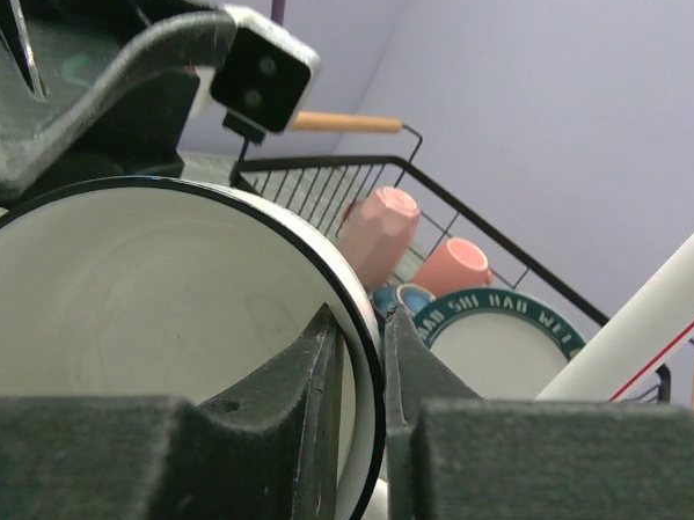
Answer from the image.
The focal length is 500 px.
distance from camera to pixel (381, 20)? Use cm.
Its depth is about 85.1 cm.
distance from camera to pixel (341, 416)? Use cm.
Its depth is about 12.4 cm.
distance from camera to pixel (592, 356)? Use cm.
Its depth is about 20.1 cm.
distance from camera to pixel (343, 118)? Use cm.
Its depth is about 55.5 cm.
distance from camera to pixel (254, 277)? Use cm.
Its depth is about 15.1 cm.
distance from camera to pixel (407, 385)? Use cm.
Its depth is about 8.6 cm.
